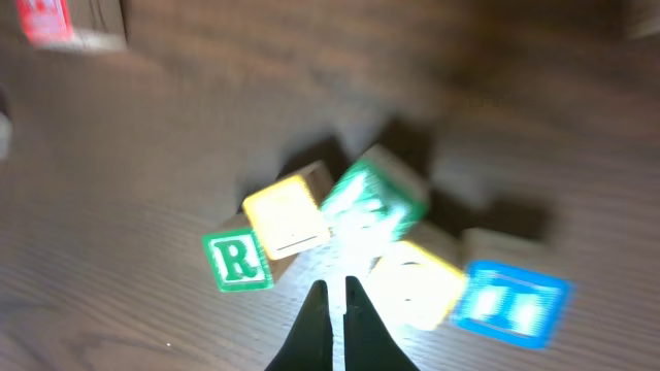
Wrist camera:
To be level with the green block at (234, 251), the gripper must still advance 0.052 m.
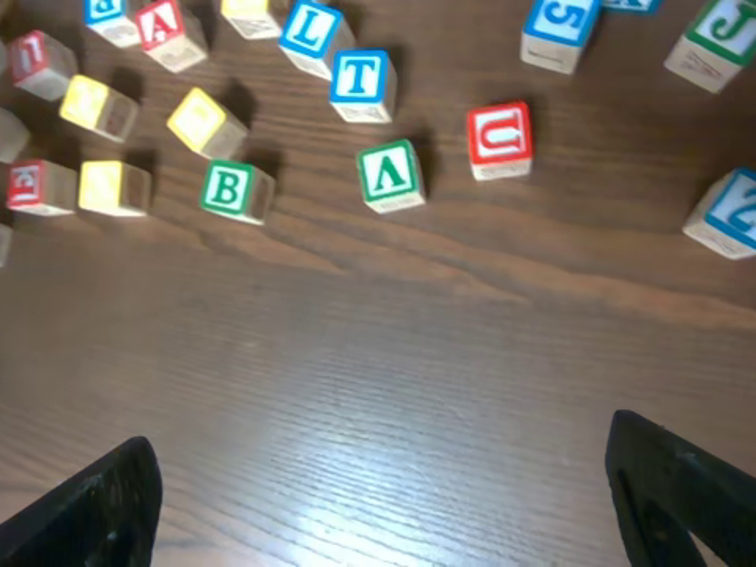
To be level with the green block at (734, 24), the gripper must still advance 0.191 m.
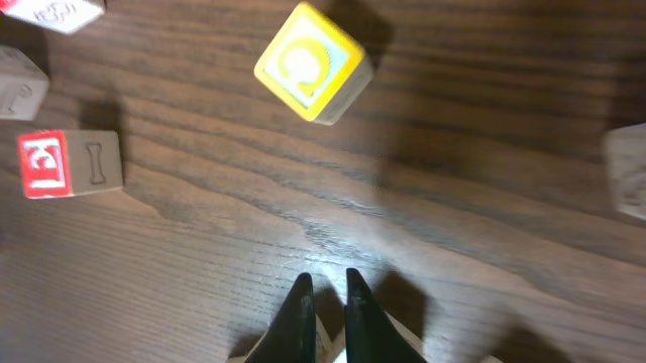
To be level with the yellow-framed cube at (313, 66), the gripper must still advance 0.045 m.
